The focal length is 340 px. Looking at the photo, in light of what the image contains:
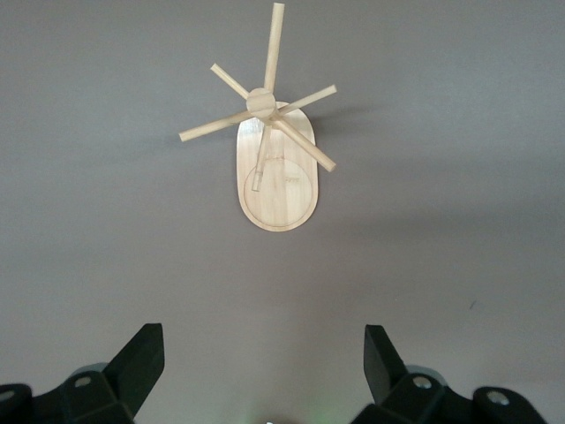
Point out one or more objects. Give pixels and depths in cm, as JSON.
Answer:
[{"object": "rack", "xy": [275, 172], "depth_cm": 58.4}]

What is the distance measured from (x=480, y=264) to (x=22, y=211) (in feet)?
2.747

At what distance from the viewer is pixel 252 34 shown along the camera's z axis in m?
0.547

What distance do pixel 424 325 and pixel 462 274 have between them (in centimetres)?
12.1

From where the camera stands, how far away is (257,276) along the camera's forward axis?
634 millimetres

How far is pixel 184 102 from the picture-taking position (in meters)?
0.570

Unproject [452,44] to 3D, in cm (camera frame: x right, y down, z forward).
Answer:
(26.9, -27.6, 54.6)

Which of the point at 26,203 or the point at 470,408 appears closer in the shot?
the point at 470,408

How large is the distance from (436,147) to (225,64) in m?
0.380

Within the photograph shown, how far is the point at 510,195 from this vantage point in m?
0.597

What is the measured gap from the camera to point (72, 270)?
635 millimetres

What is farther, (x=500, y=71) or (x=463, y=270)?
(x=463, y=270)

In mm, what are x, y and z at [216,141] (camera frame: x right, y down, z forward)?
(-117, -126, 583)

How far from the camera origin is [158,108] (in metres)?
0.572

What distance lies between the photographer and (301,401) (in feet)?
2.267

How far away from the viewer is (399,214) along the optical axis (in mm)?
606

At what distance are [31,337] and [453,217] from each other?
833 mm

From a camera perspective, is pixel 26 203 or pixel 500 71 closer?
pixel 500 71
